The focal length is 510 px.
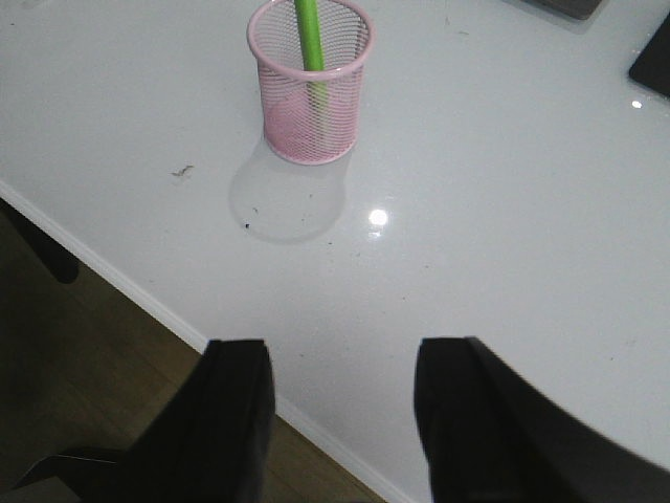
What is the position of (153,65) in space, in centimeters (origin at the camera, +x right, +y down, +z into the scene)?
(-16.4, -16.0, 47.8)

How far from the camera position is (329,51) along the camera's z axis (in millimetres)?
413

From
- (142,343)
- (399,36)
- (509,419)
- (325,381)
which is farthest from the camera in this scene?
(142,343)

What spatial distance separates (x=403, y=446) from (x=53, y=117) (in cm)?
38.3

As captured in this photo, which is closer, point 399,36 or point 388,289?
point 388,289

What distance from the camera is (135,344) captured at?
1.121 m

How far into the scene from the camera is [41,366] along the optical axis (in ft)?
3.575

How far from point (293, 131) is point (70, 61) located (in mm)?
236

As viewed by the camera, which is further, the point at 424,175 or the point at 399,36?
the point at 399,36

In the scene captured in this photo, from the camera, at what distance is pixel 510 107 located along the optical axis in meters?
0.473

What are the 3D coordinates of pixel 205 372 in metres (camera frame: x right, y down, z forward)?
(-0.024, 0.025, 0.099)

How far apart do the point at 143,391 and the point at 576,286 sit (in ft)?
3.068

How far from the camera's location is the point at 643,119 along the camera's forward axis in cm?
47.3

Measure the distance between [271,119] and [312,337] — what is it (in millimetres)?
172

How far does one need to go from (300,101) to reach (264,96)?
0.037 metres

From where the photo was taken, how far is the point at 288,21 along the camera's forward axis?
1.284ft

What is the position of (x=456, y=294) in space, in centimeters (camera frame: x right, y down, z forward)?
(9.1, 4.1, 37.6)

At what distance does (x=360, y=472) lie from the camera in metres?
0.314

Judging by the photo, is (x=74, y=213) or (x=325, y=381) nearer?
(x=325, y=381)

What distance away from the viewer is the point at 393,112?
46.3 cm

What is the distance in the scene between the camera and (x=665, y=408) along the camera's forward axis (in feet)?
1.124

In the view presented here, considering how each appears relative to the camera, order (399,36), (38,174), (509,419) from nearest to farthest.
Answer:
(509,419)
(38,174)
(399,36)

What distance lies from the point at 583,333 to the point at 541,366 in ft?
0.138
